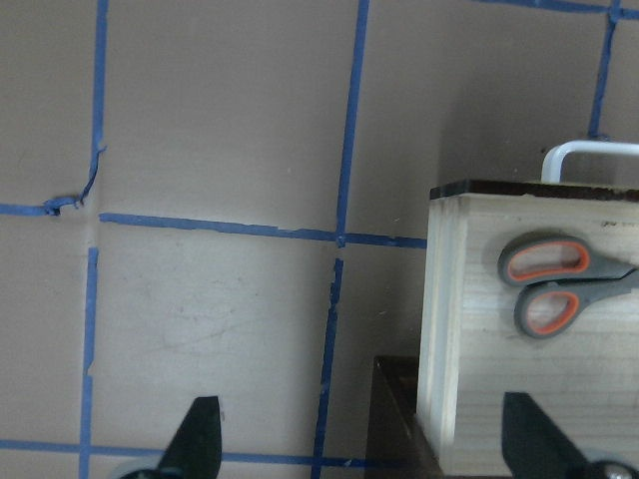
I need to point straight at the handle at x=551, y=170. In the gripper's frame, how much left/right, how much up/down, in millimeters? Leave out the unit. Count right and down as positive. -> (+187, -93)
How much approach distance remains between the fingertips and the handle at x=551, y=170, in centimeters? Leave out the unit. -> 25.1
